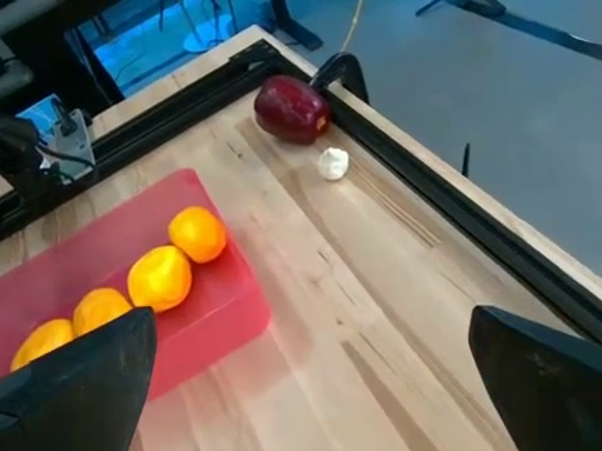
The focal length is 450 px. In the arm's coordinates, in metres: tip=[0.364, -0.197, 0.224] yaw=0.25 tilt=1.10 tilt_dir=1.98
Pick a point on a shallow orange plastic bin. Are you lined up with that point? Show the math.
Shallow orange plastic bin: at (221, 317)
Spot straight below the gripper: below the image
Gap right in the image ≈ -0.115 m
Gap up in the image ≈ 0.131 m
Image right, in the arm's axes = (cos(yaw), sin(yaw)) = (cos(0.25), sin(0.25)) = (0.969, 0.247)
Image up, in the arm's axes = (-sin(yaw), cos(yaw)) = (-0.247, 0.969)
Move = gap right × image right + gap up × image up = -0.115 × (0.969, 0.247) + 0.131 × (-0.247, 0.969) = (-0.144, 0.099) m
Goal = tip + move = (0.364, -0.197) + (-0.144, 0.099) = (0.220, -0.098) m
Length of the move = √((-0.144)² + 0.099²) = 0.175 m
Lined up (within 0.02 m)? 0.175 ≥ 0.02, so no
